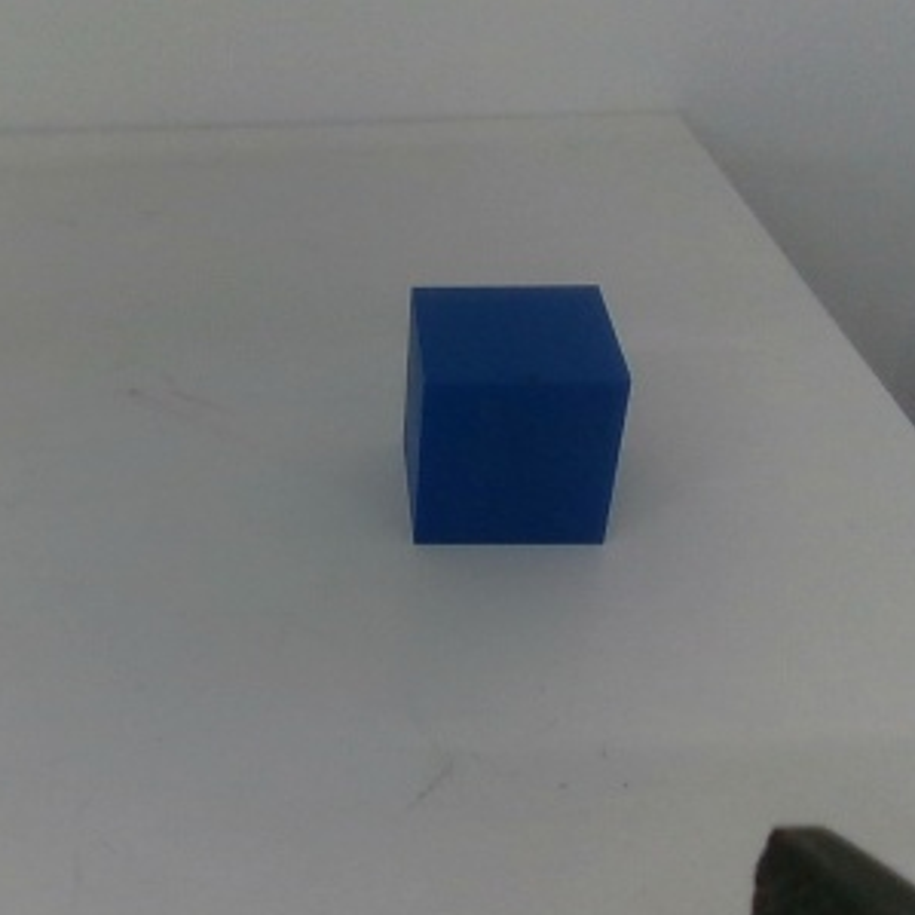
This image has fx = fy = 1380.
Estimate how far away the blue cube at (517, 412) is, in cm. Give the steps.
Actual span ~ 7.0 cm
Opposite edges: (517, 286), (517, 543)
Span in pixels = 543 - 286 = 257 px
Distance = focal length * actual span / span in pixels = 1380 * 7.0 / 257 = 37.6 cm
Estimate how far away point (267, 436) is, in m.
0.41
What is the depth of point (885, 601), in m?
0.35
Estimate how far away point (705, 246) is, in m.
0.51
